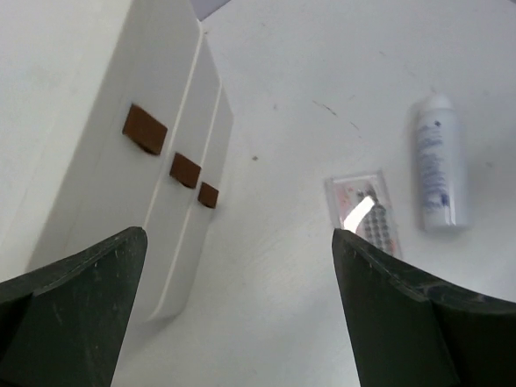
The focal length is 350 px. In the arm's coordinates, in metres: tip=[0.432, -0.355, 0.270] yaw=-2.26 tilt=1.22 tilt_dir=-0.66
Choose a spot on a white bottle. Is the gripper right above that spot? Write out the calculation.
White bottle: pixel (440, 135)
Going straight down, the gripper lands at: (266, 285)
Offset right in the image ≈ 0.191 m
Offset up in the image ≈ 0.149 m
Image right, in the arm's axes = (cos(yaw), sin(yaw)) = (cos(-2.26), sin(-2.26)) = (-0.636, -0.772)
Image up, in the arm's axes = (-sin(yaw), cos(yaw)) = (0.772, -0.636)
Move = offset right × image right + offset up × image up = 0.191 × (-0.636, -0.772) + 0.149 × (0.772, -0.636) = (-0.006, -0.242) m
Target = tip + move = (0.432, -0.355) + (-0.006, -0.242) = (0.426, -0.597) m
Distance to move = √((-0.006)² + (-0.242)²) = 0.242 m
Lined up (within 0.02 m)? 0.242 ≥ 0.02, so no
